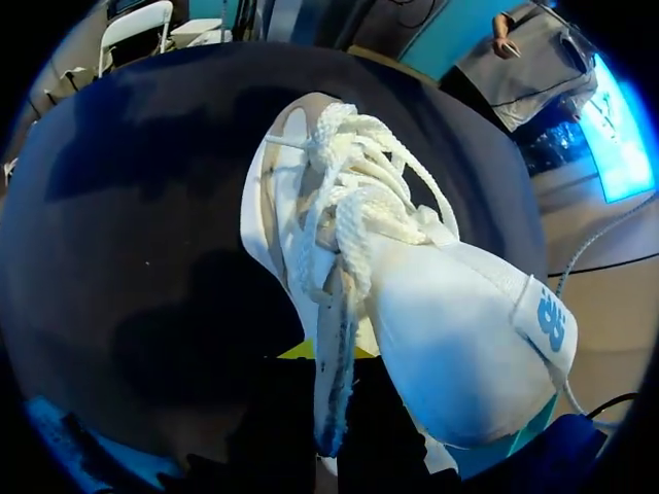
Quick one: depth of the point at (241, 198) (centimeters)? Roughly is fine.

roughly 20 centimeters

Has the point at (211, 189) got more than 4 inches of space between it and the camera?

yes

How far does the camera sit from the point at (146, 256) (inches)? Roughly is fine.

roughly 6 inches

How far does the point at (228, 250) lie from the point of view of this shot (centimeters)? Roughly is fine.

roughly 19 centimeters

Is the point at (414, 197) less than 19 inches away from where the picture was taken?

yes

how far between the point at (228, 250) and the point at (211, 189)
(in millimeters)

roughly 66 millimeters

